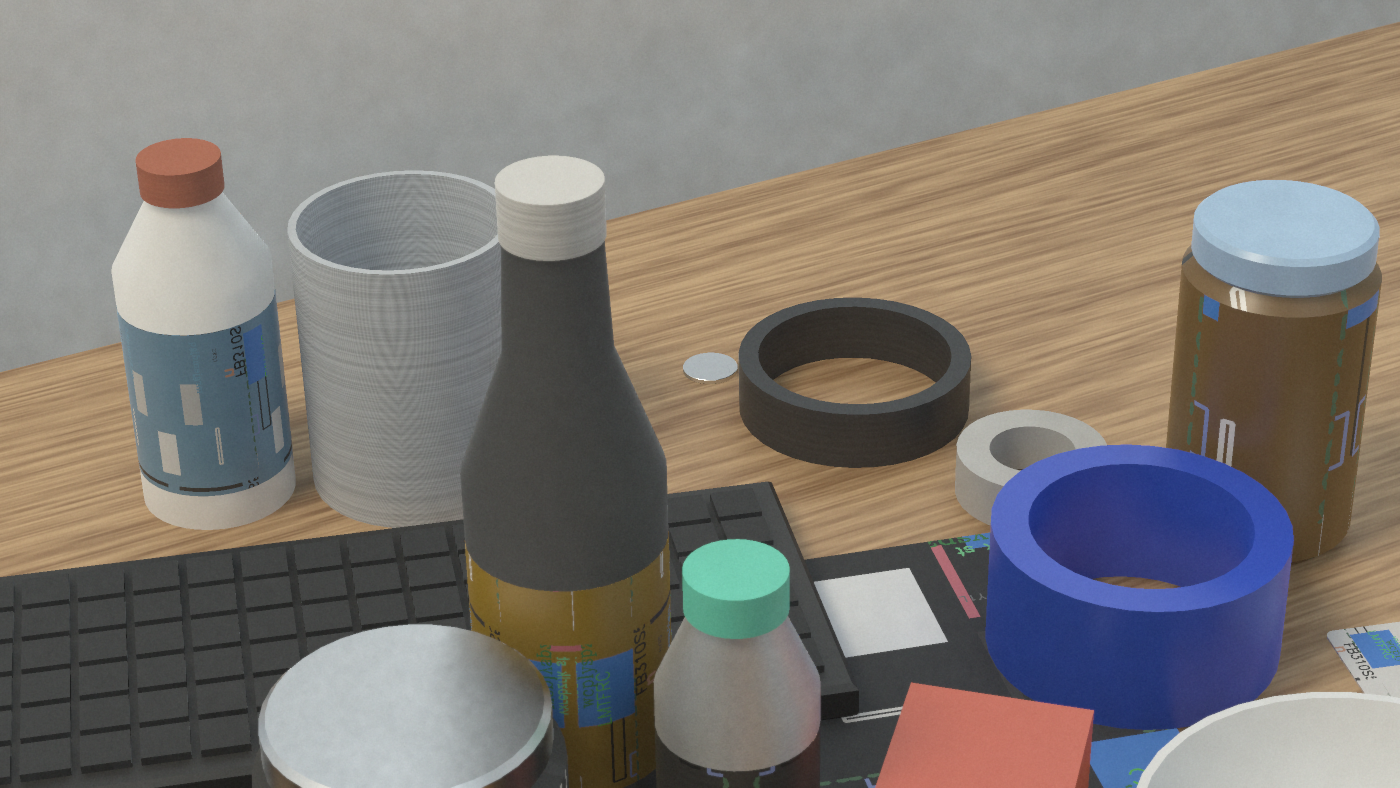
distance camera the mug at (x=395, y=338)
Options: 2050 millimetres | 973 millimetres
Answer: 973 millimetres
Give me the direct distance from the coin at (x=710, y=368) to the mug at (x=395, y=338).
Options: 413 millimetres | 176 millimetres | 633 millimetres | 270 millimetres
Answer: 176 millimetres
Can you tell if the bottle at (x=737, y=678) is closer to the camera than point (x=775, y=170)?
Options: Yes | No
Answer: Yes
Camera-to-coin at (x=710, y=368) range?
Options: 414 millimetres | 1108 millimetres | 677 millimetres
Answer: 1108 millimetres
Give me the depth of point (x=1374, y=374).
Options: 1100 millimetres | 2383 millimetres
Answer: 1100 millimetres
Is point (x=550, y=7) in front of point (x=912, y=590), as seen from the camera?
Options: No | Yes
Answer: No
